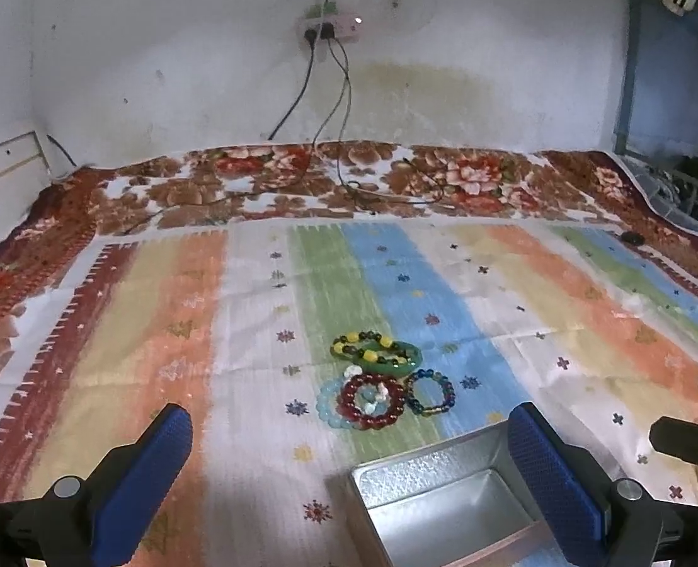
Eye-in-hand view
<question>Can you tell how far pixel (465, 430) is from the camera (centimetres)?</question>
<answer>34.4 cm</answer>
<question>Can you tell how far pixel (362, 457) is from the camera (centimetres)?</question>
<answer>31.8 cm</answer>
<question>Can you tell how far pixel (620, 256) is from the camera (centimetres)?</question>
<answer>75.5 cm</answer>
<question>Can you tell how far pixel (186, 173) is from the camera (centimetres)?</question>
<answer>99.5 cm</answer>
<question>Can you tell how far pixel (126, 139) is from the camera (centimetres)?</question>
<answer>102.2 cm</answer>
